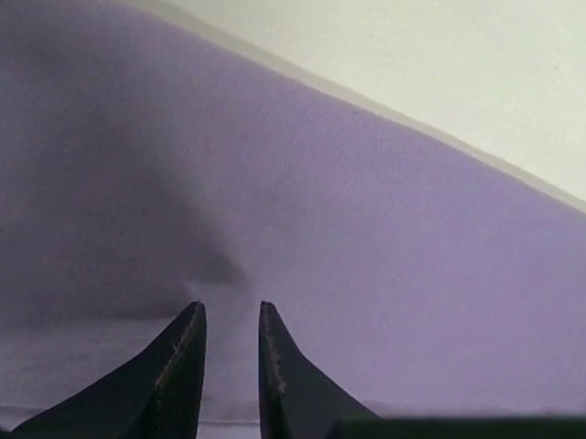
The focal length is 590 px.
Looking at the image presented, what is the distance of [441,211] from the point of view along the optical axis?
192mm

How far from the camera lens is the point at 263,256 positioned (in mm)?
160

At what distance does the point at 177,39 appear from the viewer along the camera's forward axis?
0.407 feet

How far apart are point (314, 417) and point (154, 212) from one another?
7.4 cm

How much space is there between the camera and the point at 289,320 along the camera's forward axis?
6.94 inches

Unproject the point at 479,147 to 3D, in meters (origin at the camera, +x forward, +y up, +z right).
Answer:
(0.190, 0.023, 0.058)

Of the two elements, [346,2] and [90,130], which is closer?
[90,130]

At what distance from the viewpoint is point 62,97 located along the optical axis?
0.12 metres

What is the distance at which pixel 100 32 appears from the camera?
0.11 m

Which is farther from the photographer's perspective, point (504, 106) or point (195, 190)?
point (504, 106)

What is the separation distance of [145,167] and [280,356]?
5.4cm

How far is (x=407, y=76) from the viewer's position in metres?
0.16

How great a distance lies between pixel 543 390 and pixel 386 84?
0.20 m

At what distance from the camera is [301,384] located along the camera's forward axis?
0.303 ft

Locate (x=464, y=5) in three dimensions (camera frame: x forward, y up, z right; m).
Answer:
(0.162, 0.057, 0.045)

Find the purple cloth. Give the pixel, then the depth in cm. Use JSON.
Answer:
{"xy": [402, 257], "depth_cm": 19.2}

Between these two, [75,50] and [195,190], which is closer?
[75,50]

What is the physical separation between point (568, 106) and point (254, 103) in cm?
12.1
